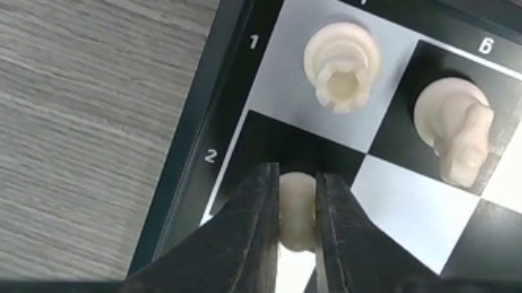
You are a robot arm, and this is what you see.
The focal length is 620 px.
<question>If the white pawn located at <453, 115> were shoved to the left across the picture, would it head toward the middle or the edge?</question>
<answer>The middle.</answer>
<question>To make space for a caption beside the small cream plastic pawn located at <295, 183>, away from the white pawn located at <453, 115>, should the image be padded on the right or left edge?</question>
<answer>Left.</answer>
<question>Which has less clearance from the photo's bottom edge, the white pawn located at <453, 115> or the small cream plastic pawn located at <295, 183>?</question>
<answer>The small cream plastic pawn.</answer>
